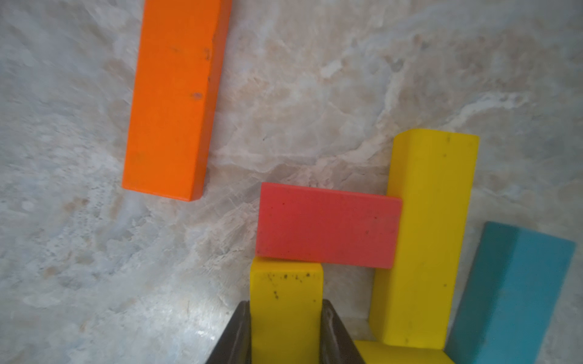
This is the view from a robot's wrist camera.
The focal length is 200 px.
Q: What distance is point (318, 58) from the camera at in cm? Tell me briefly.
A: Approximately 9.6 cm.
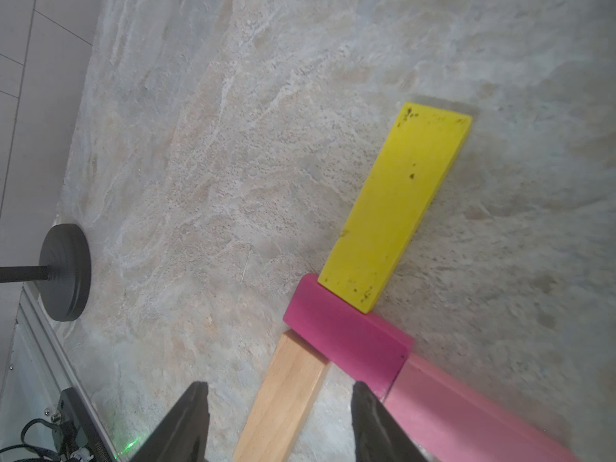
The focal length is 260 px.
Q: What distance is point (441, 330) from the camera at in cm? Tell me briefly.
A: Approximately 12.9 cm.
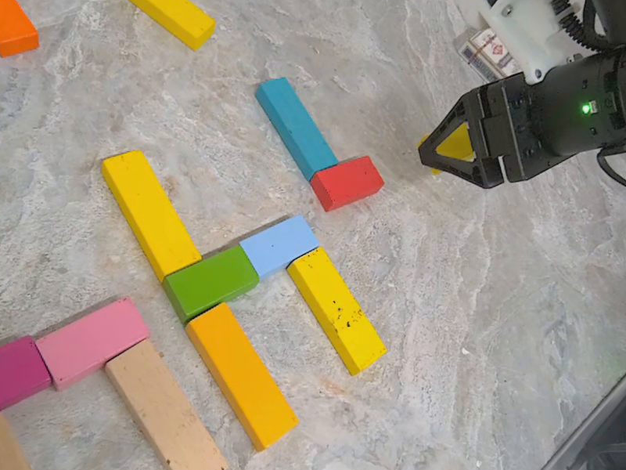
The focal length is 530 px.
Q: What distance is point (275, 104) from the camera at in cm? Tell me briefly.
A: Approximately 44.2 cm.
